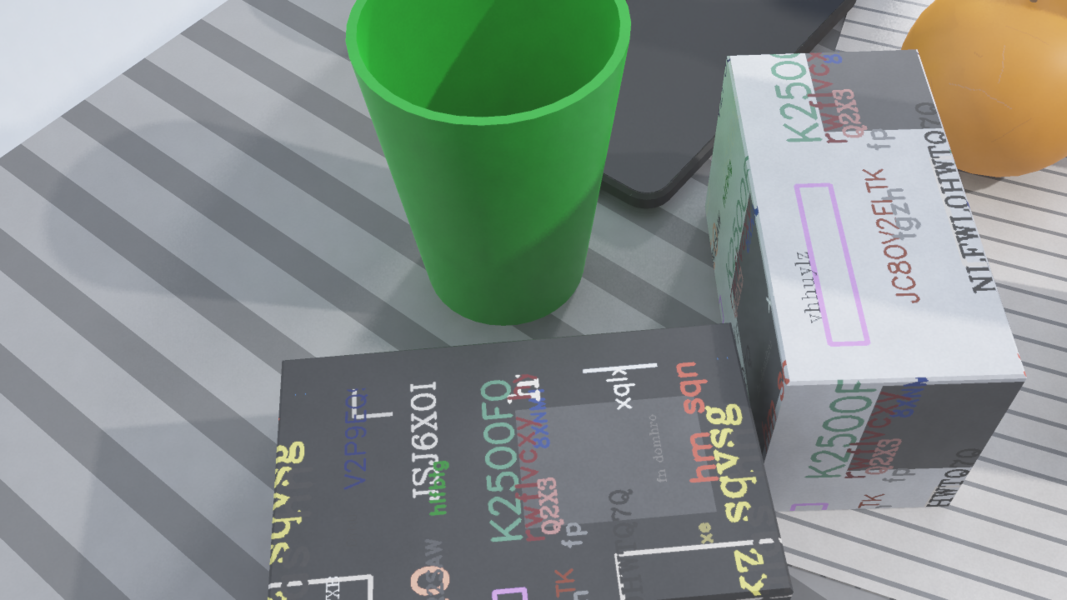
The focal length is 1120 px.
Report the point-to-point distance between the box at (854, 282) and the cup at (499, 172). Use metres. Just the number. -> 0.101
How far into the scene is the cup at (499, 172), counting from the camera, in metres? Just the number. -> 0.311
What's the depth to the box at (854, 282), in metres? Just the number. -> 0.300
